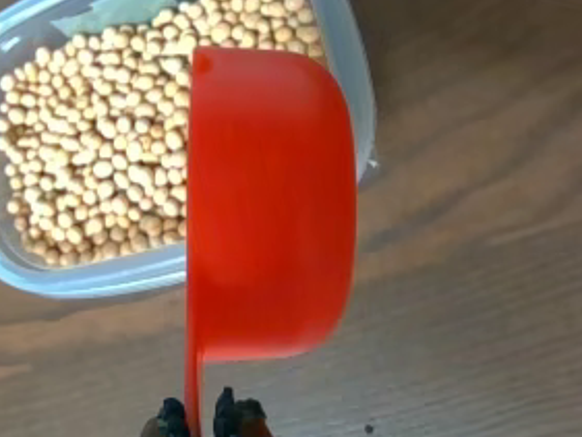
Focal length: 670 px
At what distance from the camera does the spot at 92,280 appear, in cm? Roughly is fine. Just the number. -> 24
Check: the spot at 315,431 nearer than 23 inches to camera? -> Yes
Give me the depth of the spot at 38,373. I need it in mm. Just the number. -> 315
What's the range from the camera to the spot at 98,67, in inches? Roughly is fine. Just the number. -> 10
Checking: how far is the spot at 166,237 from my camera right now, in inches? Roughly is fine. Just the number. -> 10
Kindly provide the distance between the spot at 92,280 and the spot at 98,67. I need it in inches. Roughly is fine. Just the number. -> 3
